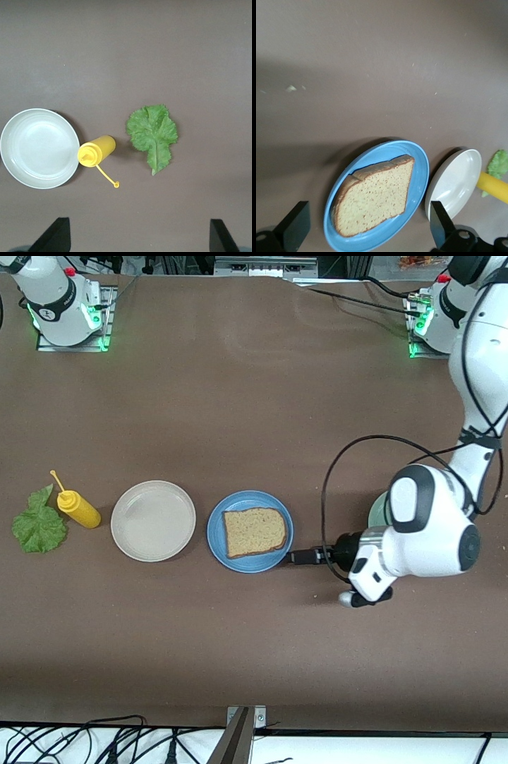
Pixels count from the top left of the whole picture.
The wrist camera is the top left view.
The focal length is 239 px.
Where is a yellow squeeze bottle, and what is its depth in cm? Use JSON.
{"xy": [96, 152], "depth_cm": 44.7}
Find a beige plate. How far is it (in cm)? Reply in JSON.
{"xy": [39, 148], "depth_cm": 59.4}
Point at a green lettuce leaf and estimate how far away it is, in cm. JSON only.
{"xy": [153, 134], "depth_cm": 56.8}
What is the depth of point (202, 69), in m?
0.562
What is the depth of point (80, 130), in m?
0.591
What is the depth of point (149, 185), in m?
0.605
